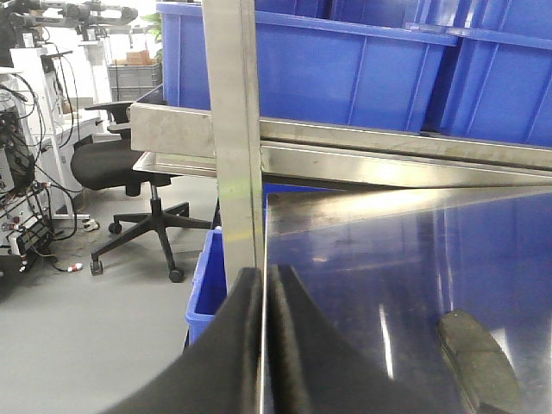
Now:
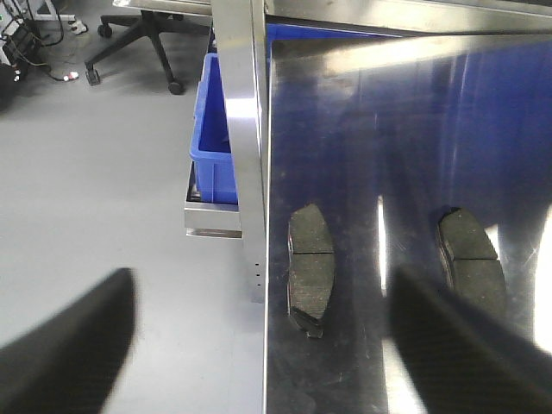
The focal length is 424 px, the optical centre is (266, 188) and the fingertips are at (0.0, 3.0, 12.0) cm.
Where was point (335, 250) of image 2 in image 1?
[336, 349]
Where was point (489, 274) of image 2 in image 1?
[495, 365]
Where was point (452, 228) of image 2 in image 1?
[450, 325]
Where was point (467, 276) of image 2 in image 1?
[472, 367]
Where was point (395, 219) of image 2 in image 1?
[395, 323]
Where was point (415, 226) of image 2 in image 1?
[415, 329]
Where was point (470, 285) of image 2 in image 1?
[477, 375]
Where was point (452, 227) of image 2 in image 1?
[450, 324]
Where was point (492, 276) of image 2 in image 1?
[498, 366]
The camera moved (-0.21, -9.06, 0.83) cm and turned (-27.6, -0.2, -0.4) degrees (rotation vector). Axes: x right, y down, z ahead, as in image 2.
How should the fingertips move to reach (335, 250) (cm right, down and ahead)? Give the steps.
Same point in image 1: (336, 349)
Lens distortion: small
Corrected for the turn = (336, 349) rotated by (27.6, 0.2, 0.4) degrees = (333, 138)
Disparity in y = 138 - 250 = -112 px
Pixels from centre = 138 - 188 = -50 px
Depth = (focal length * move down - pixels from centre * move ahead) / disparity = (424 * (-9.06) - (-50) * 0.83) / (-112) = (-3841.44 - (-41.5)) / (-112) = -3799.94 / (-112) = 33.9 cm
Right of the camera = (x - centre x) * depth / focal length = (335 - 266) * 33.9 / 424 = 5.5 cm
Down from the camera = (y - centre y) * depth / focal length = (250 - 188) * 33.9 / 424 = 5.0 cm
From the fingertips = (right, down, depth) - fingertips = (5.5, 5.0, 33.9) - (0.0, 3.0, 12.0) = (5.5, 2.0, 21.9) cm
Between the fingers? no
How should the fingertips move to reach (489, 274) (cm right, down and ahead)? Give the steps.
Same point in image 1: (495, 365)
Lens distortion: small
Corrected for the turn = (495, 365) rotated by (27.6, 0.2, 0.4) degrees = (479, 153)
Disparity in y = 153 - 274 = -121 px
Pixels from centre = 153 - 188 = -35 px
Depth = (focal length * move down - pixels from centre * move ahead) / disparity = (424 * (-9.06) - (-35) * 0.83) / (-121) = (-3841.44 - (-29.05)) / (-121) = -3812.39 / (-121) = 31.5 cm
Right of the camera ≈ 16.4 cm
Down from the camera ≈ 6.4 cm
From the fingertips = (right, down, depth) - fingertips = (16.4, 6.4, 31.5) - (0.0, 3.0, 12.0) = (16.4, 3.4, 19.5) cm
Between the fingers? no
